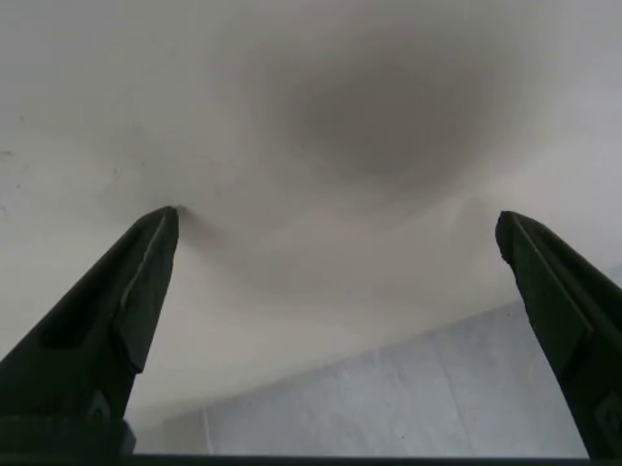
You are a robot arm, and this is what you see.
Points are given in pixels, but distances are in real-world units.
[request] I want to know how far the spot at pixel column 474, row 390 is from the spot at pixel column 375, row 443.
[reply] 17.5 centimeters.
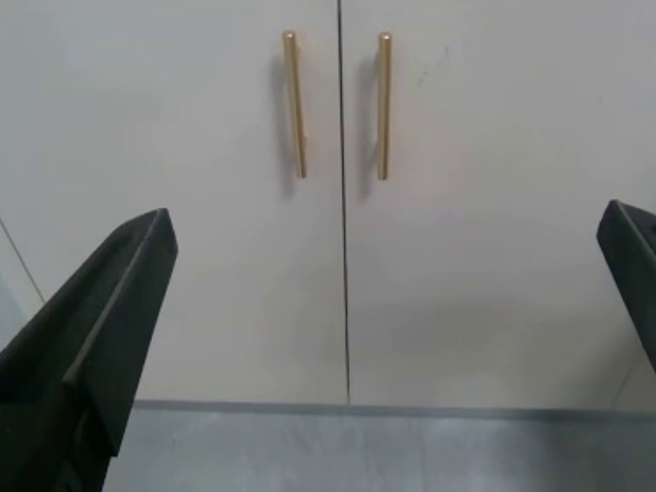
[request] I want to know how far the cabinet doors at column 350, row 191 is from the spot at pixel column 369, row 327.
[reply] 20.9 centimeters.
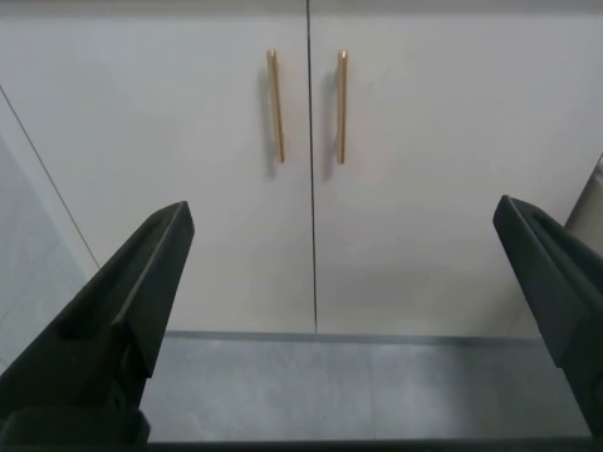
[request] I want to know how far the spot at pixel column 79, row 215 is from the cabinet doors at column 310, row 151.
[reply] 35.9 centimeters.
